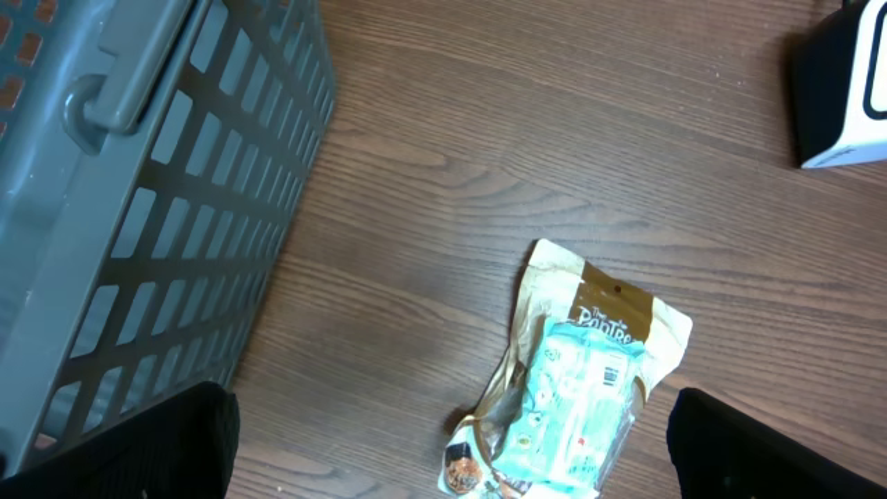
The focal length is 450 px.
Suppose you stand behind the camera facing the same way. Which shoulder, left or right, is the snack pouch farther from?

left

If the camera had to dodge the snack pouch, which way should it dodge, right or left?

left

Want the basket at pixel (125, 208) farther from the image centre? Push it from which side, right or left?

right

